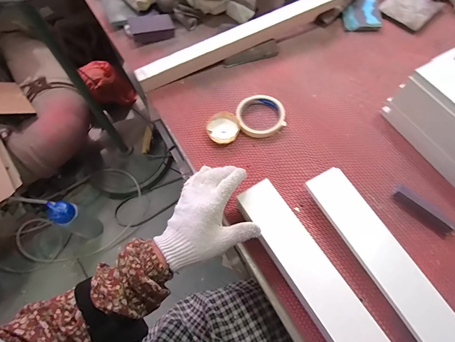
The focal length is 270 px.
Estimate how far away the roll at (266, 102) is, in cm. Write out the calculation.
Edge pixels: (235, 115), (285, 115)
Actual size ≈ 9.9 cm
Apparent size = 285 - 235 = 50 px
Depth = focal length * actual size / apparent size = 270 * 9.9 / 50 = 53.5 cm
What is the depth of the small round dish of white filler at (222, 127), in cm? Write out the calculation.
Edge pixels: (205, 127), (240, 127)
Actual size ≈ 6.8 cm
Apparent size = 240 - 205 = 35 px
Depth = focal length * actual size / apparent size = 270 * 6.8 / 35 = 52.5 cm
